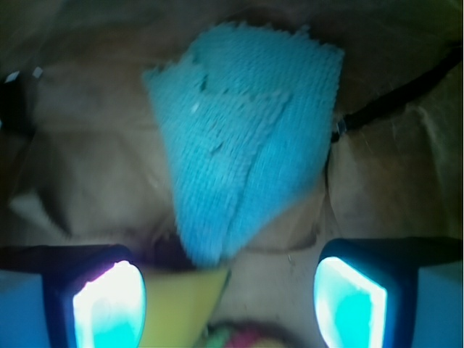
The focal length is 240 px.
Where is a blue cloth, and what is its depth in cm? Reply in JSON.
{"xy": [242, 108], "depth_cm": 7.3}
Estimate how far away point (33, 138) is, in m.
0.110
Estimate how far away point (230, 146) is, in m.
0.075
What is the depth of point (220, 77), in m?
0.074
